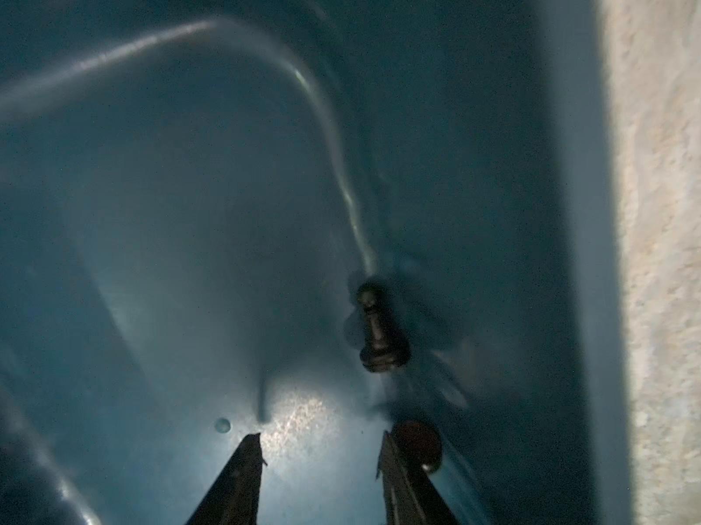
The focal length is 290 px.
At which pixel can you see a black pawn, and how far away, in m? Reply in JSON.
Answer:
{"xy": [380, 331], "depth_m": 0.093}

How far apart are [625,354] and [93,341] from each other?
187 mm

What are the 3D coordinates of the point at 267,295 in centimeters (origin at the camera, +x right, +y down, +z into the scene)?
(-2.7, 1.1, 9.3)

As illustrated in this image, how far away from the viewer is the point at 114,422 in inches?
3.61

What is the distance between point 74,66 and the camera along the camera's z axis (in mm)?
70

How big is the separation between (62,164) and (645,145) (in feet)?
0.562

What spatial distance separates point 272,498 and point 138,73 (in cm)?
14.0

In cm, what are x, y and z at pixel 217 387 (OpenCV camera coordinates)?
(-4.7, 4.1, 9.6)

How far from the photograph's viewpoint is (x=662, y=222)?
0.356ft

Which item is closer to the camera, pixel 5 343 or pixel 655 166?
pixel 5 343

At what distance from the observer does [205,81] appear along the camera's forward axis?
78mm

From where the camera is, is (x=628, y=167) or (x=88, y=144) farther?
(x=628, y=167)

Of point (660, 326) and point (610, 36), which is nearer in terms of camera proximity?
point (610, 36)

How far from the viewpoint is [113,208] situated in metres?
0.081

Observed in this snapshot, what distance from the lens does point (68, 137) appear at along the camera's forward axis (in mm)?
75

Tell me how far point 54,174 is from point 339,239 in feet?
0.271

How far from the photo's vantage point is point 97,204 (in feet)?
0.262

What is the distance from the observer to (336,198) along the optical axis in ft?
0.291
